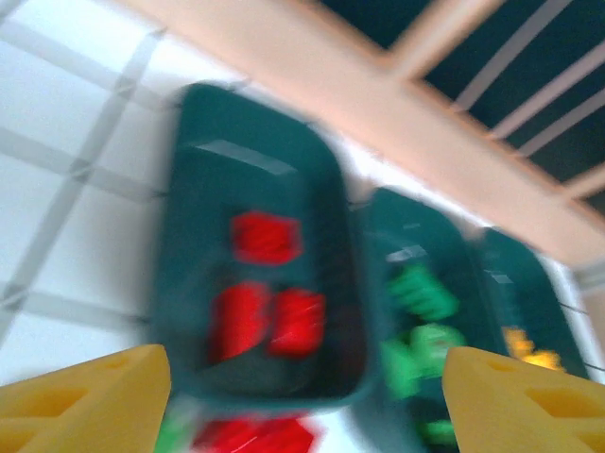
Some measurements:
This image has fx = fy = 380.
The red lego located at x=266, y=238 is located 216 millimetres from the end effector's fingertips.
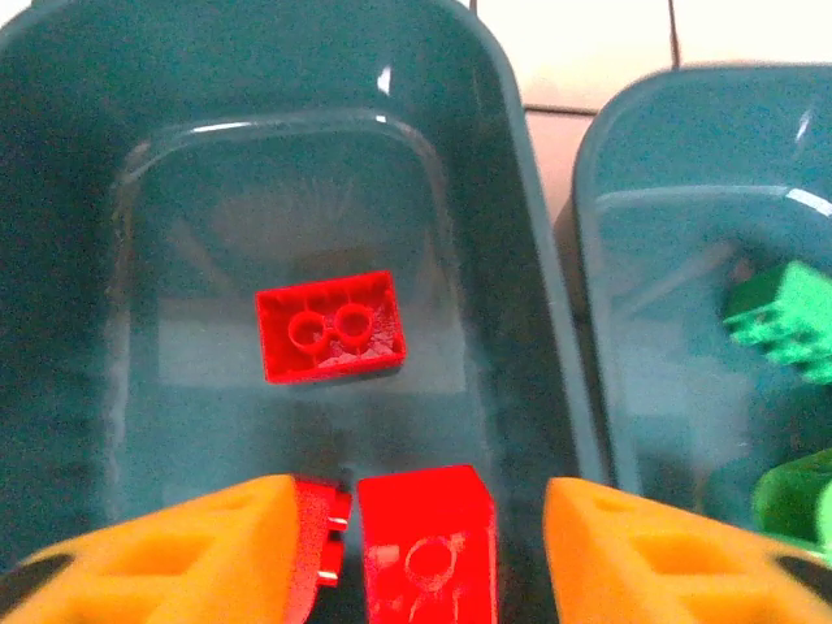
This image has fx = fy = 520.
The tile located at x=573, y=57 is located 226 millimetres from the end effector's fingertips.
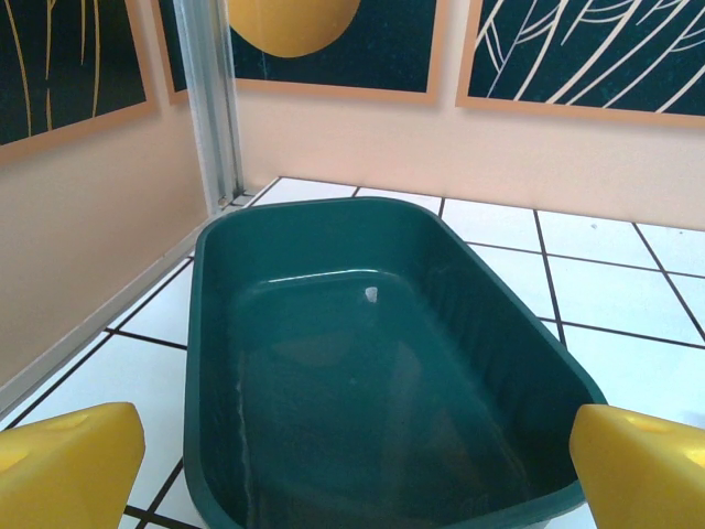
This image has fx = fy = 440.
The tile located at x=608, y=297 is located 324 millimetres from the end effector's fingertips.
